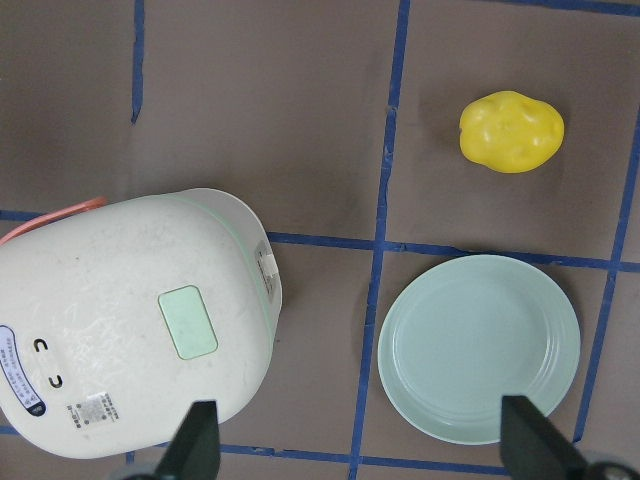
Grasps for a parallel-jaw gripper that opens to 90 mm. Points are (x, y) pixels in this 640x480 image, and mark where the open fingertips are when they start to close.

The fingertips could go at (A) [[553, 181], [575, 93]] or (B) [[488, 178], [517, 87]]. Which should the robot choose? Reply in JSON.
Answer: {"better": "B", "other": "slips"}

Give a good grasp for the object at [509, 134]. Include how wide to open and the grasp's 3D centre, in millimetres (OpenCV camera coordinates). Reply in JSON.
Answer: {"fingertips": [[486, 180], [522, 85]], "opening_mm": 89, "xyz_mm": [167, -98, 427]}

